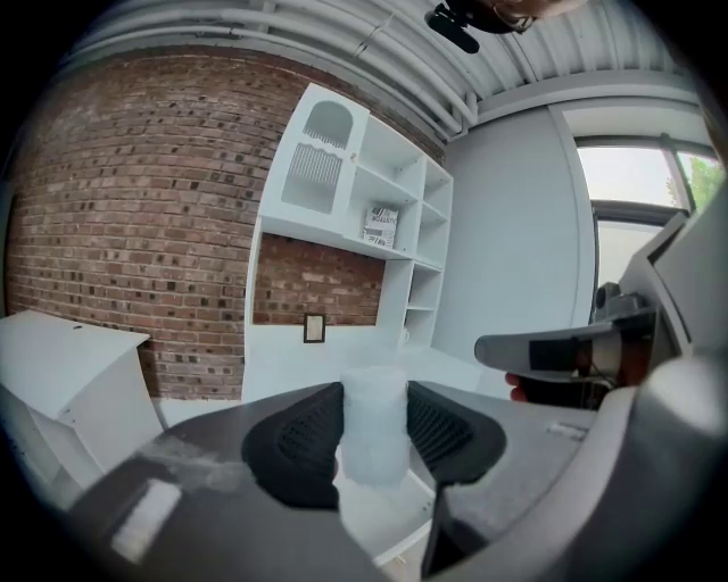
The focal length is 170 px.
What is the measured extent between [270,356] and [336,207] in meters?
0.62

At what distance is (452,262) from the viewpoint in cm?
125.8

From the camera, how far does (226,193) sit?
591 millimetres

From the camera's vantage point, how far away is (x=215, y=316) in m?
0.65

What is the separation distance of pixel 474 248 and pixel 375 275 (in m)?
0.76

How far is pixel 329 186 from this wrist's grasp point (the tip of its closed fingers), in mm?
644

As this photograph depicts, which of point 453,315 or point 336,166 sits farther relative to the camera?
point 453,315

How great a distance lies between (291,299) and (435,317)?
83.5 cm

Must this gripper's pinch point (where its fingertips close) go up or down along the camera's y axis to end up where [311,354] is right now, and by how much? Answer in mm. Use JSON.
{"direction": "down", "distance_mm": 208}

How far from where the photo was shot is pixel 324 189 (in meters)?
0.55

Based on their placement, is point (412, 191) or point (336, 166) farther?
point (412, 191)

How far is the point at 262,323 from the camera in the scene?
0.77m

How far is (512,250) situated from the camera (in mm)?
896

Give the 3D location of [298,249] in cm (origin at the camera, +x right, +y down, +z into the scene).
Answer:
(-35.1, -22.6, 82.1)

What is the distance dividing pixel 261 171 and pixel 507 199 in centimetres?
150.8

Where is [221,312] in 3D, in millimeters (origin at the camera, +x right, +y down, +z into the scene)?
(-689, 85, 662)

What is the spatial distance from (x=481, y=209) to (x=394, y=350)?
1.18 metres

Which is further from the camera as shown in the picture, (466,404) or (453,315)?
(453,315)

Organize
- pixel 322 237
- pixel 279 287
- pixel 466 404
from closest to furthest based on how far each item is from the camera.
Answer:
pixel 466 404 → pixel 322 237 → pixel 279 287

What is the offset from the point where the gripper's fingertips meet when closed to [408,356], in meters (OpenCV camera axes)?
(0.204, 0.270, 0.737)

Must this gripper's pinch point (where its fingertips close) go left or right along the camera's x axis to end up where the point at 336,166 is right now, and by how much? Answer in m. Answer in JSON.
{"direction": "left", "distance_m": 0.127}

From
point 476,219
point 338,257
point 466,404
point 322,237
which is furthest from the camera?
point 476,219

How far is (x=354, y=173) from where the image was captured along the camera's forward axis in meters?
0.58

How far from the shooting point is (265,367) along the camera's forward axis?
1.706 feet

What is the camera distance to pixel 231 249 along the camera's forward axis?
2.142ft

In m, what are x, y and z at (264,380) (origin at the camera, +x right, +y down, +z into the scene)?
(-0.321, 0.269, 0.454)

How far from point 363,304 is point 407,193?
0.68 m
